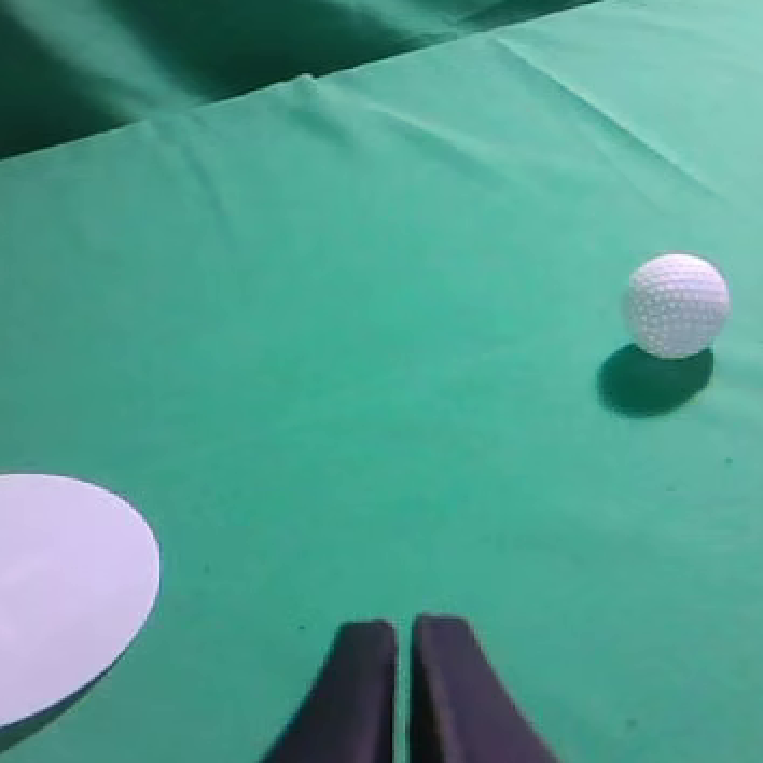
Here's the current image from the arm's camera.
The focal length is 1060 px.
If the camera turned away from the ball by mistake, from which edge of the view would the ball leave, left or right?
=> Right.
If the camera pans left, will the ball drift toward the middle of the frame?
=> No.
